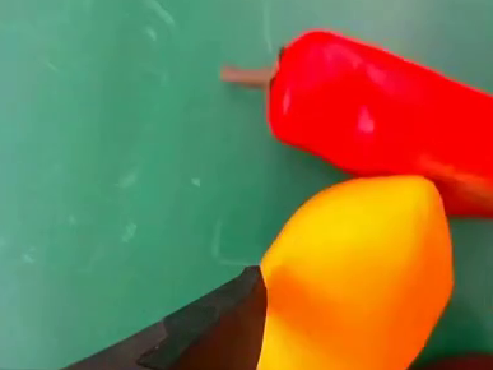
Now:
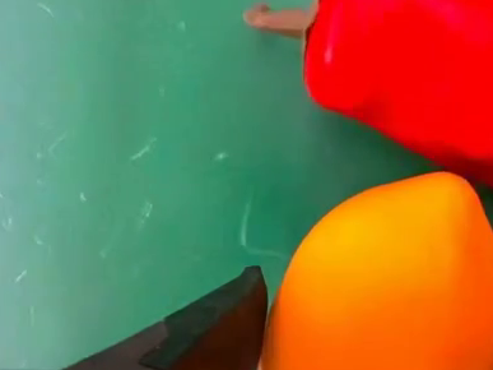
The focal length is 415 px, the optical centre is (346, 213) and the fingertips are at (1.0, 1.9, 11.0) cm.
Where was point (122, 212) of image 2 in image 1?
[107, 231]
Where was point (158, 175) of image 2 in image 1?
[140, 199]
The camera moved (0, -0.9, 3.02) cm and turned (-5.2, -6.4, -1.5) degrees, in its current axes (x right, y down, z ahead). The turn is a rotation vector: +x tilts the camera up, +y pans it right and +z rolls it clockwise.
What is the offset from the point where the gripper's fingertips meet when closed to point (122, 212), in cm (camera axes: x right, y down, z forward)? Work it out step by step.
Match in image 1: (107, 231)
Lens distortion: small
With the camera's turn undone = (107, 231) rotated by (5.2, 6.4, 1.5) degrees = (165, 188)
Disparity in x = 165 − 122 = 43 px
Pixels from centre = 165 − 346 = -181 px
Depth = (focal length × move right − pixels from centre × move ahead) / disparity = (415 × 0 − (-181) × 3.02) / 43 = (0 − (-546.62)) / 43 = 546.62 / 43 = 12.7 cm
Right of the camera = (x − centre x) × depth / focal length = (122 − 346) × 12.7 / 415 = -6.9 cm
Down from the camera = (y − centre y) × depth / focal length = (212 − 213) × 12.7 / 415 = 0.0 cm
Offset = (right, down, depth) − fingertips = (-6.9, 0.0, 12.7) − (1.0, 1.9, 11.0) = (-7.9, -1.9, 1.7) cm
Between the fingers? no
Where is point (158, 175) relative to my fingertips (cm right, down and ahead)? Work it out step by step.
Match in image 1: (140, 199)
Lens distortion: small
With the camera's turn undone = (140, 199) rotated by (5.2, 6.4, 1.5) degrees = (195, 158)
Disparity in x = 195 − 158 = 37 px
Pixels from centre = 195 − 346 = -151 px
Depth = (focal length × move right − pixels from centre × move ahead) / disparity = (415 × 0 − (-151) × 3.02) / 37 = (0 − (-456.02)) / 37 = 456.02 / 37 = 12.3 cm
Right of the camera = (x − centre x) × depth / focal length = (158 − 346) × 12.3 / 415 = -5.6 cm
Down from the camera = (y − centre y) × depth / focal length = (175 − 213) × 12.3 / 415 = -1.1 cm
Offset = (right, down, depth) − fingertips = (-5.6, -1.1, 12.3) − (1.0, 1.9, 11.0) = (-6.6, -3.0, 1.3) cm
Between the fingers? no
